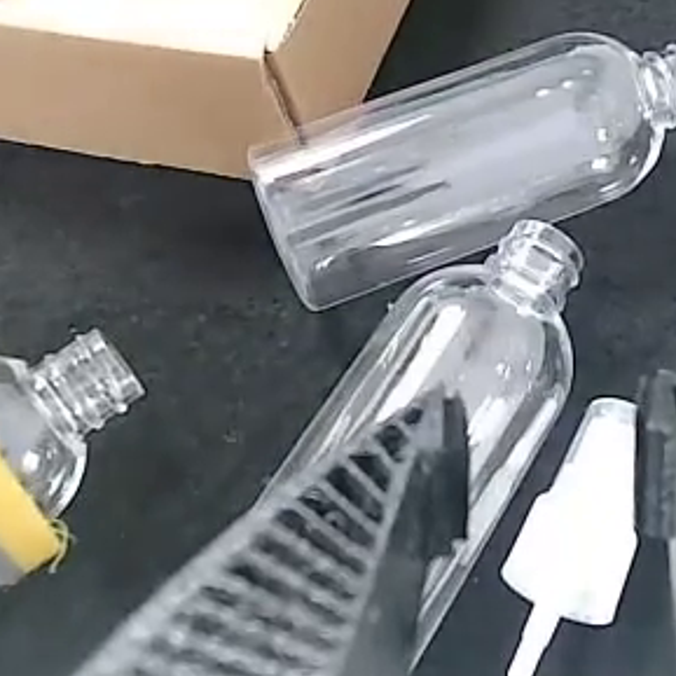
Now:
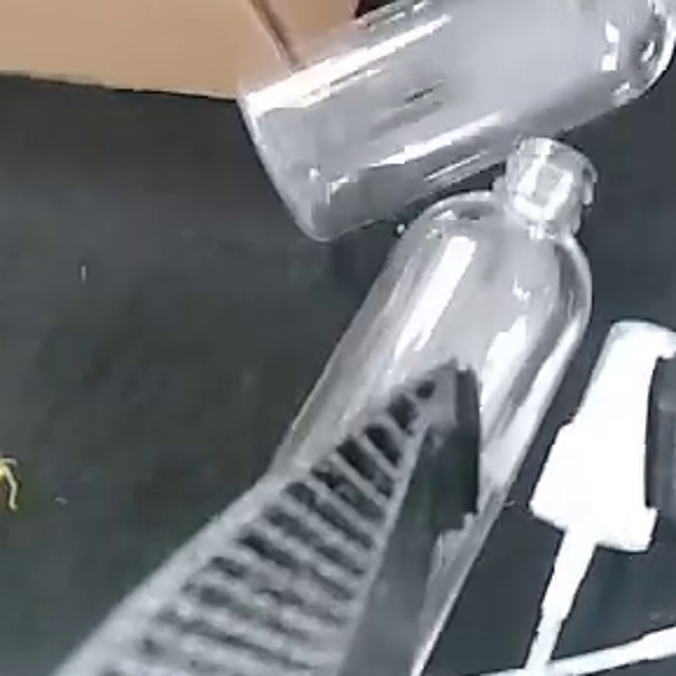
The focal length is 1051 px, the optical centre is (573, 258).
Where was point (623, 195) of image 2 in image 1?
[604, 285]
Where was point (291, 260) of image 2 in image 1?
[283, 328]
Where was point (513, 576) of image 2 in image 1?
[478, 644]
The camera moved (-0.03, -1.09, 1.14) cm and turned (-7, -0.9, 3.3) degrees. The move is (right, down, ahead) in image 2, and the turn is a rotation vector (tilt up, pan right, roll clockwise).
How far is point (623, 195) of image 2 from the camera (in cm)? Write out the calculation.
Same point in image 1: (604, 285)
Lens distortion: small
With the camera's turn undone = (604, 285) rotated by (7, 0.9, -3.3) degrees = (619, 154)
Parallax in y = 154 - 195 = -41 px
Pixels from centre = 154 - 258 = -104 px
Depth = (focal length × move down - pixels from centre × move ahead) / parallax = (1051 × (-1.09) - (-104) × 1.14) / (-41) = (-1145.59 - (-118.56)) / (-41) = -1027.03 / (-41) = 25.0 cm
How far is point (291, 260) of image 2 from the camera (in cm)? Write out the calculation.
Same point in image 1: (283, 328)
Lens distortion: small
With the camera's turn undone = (283, 328) rotated by (7, 0.9, -3.3) degrees = (302, 215)
Parallax in y = 215 - 260 = -45 px
Pixels from centre = 215 - 258 = -43 px
Depth = (focal length × move down - pixels from centre × move ahead) / parallax = (1051 × (-1.09) - (-43) × 1.14) / (-45) = (-1145.59 - (-49.02)) / (-45) = -1096.57 / (-45) = 24.4 cm
